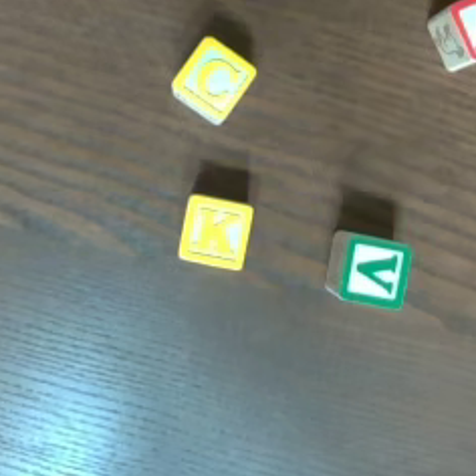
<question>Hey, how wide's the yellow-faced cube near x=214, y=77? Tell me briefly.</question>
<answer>Best guess: 1.1 in.</answer>
